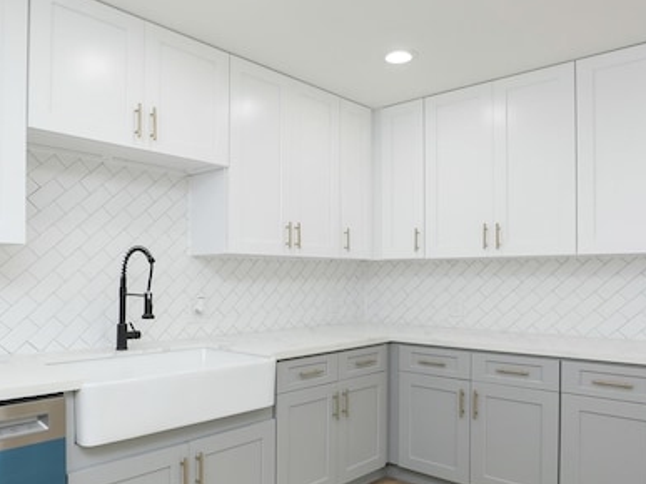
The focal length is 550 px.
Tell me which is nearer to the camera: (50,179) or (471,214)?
(50,179)

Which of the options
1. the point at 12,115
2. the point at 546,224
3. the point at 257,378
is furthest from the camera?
the point at 546,224

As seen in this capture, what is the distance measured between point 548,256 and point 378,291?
1.42m

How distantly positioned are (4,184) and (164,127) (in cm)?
76

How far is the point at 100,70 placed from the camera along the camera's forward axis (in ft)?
7.59

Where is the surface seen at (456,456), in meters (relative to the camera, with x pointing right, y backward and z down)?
(0.74, -3.04, 1.20)

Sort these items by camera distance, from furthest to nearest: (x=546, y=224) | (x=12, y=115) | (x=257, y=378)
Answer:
(x=546, y=224) > (x=257, y=378) > (x=12, y=115)

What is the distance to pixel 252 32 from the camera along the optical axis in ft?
8.77

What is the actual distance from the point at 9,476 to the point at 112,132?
1.38m

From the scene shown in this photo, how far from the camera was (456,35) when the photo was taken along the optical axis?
2.74 meters

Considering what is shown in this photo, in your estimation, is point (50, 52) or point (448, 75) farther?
point (448, 75)

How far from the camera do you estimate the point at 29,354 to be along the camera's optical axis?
236cm

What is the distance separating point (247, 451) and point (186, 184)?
4.83 feet

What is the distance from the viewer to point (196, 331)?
307 cm

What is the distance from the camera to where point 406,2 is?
7.89ft

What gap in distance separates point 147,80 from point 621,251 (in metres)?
2.44

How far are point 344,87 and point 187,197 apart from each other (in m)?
1.18

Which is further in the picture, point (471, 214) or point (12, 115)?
point (471, 214)

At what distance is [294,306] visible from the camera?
145 inches

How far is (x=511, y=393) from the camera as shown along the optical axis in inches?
113

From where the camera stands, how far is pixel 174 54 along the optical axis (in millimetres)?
2620

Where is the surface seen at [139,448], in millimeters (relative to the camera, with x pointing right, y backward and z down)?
(-694, -2021, 779)

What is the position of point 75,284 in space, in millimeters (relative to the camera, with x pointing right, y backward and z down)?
(-1168, -2560, 202)
